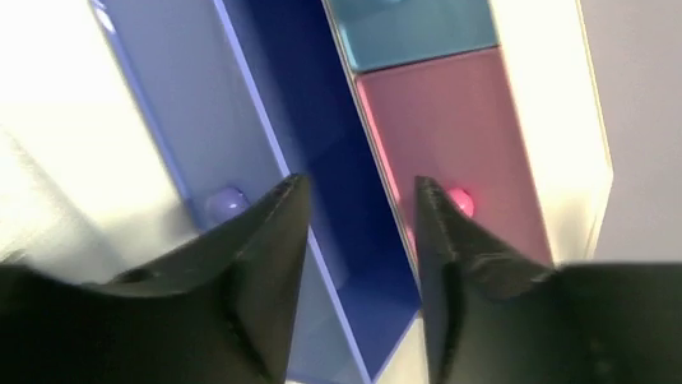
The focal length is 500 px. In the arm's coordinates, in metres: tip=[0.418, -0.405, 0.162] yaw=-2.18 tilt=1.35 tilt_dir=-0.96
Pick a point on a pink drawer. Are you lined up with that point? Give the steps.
Pink drawer: pixel (440, 116)
Where the gripper would land if it went straight down: (111, 214)
Error right in the picture ~ 0.088 m
Error up in the picture ~ 0.048 m
Picture right, in the arm's axes = (cos(yaw), sin(yaw)) = (cos(-2.18), sin(-2.18)) = (-0.572, -0.820)
Picture up, in the arm's axes = (-sin(yaw), cos(yaw)) = (0.820, -0.572)
Move = error right * picture right + error up * picture up = 0.088 * (-0.572, -0.820) + 0.048 * (0.820, -0.572) = (-0.011, -0.100) m
Goal = tip + move = (0.418, -0.405) + (-0.011, -0.100) = (0.407, -0.505) m
Distance to move = sqrt((-0.011)**2 + (-0.100)**2) = 0.101 m
Lined up (within 0.02 m)? 0.101 >= 0.02, so no
